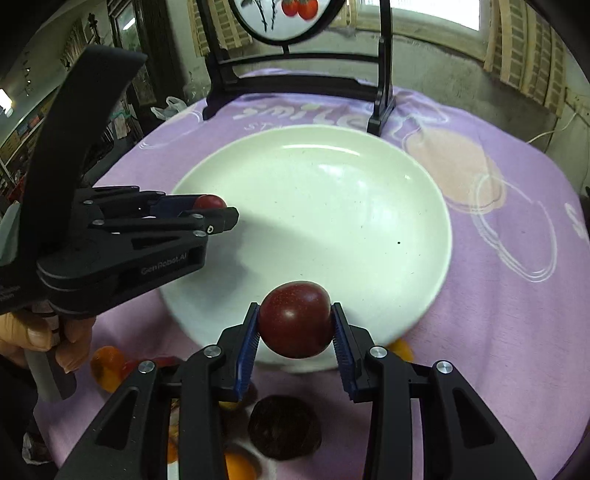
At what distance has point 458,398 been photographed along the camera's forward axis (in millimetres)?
48

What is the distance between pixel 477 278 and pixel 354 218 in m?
0.125

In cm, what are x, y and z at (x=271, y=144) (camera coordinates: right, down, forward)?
(-3.0, -12.8, 24.9)

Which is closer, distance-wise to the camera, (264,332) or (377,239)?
(264,332)

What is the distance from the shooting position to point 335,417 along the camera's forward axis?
11.8 centimetres

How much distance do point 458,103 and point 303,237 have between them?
94.6 cm

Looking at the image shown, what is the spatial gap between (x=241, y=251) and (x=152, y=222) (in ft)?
0.322

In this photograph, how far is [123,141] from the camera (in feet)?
4.224

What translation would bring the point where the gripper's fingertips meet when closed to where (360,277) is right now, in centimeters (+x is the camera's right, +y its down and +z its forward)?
(4.6, -1.8, 3.5)

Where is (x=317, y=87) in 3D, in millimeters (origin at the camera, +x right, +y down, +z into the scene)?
(36, -279, 313)

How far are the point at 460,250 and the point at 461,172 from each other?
117 mm

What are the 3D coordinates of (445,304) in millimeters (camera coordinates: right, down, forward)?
(116, 41, 147)

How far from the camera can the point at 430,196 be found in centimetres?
16.9

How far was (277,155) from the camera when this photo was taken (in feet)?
0.824

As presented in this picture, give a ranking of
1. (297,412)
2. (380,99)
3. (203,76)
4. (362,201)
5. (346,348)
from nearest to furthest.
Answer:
(346,348) < (297,412) < (362,201) < (380,99) < (203,76)

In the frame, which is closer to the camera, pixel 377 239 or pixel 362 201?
pixel 377 239

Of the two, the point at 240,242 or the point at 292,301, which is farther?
the point at 240,242

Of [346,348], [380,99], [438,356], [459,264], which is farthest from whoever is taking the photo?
[380,99]

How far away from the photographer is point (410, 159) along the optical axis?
0.626ft

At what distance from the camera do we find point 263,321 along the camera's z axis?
10.1cm

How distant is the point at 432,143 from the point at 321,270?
0.795ft

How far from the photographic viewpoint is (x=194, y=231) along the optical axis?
0.357ft

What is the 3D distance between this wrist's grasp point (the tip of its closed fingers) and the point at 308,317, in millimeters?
35

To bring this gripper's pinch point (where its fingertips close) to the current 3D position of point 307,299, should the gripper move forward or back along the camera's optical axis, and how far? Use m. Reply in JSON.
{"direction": "back", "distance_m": 0.028}

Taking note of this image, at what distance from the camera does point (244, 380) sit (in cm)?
7.0

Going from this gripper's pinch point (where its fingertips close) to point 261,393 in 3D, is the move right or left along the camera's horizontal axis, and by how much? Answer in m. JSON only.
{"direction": "left", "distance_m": 0.025}

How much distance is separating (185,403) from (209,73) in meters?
0.530
